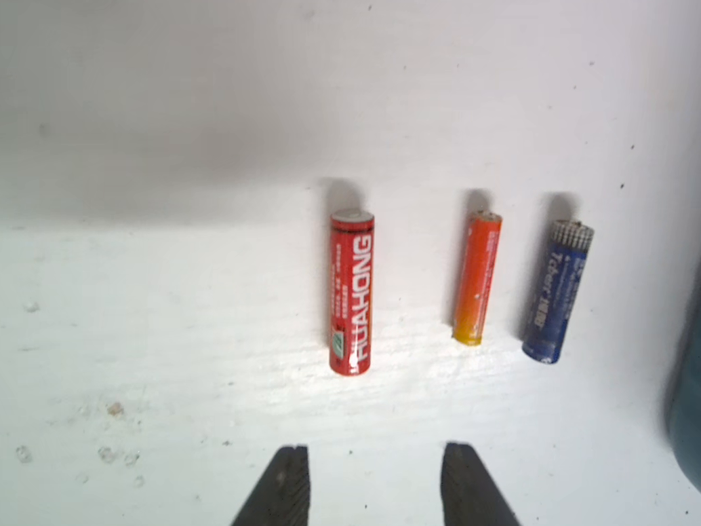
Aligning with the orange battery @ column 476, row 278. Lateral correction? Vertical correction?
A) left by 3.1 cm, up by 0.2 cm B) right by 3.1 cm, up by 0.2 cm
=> B) right by 3.1 cm, up by 0.2 cm
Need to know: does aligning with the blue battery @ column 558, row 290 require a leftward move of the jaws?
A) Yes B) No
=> B) No
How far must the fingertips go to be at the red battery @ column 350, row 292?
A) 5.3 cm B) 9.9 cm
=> A) 5.3 cm
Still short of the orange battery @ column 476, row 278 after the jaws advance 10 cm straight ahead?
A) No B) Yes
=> A) No
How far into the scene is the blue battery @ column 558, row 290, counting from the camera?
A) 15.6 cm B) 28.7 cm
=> A) 15.6 cm
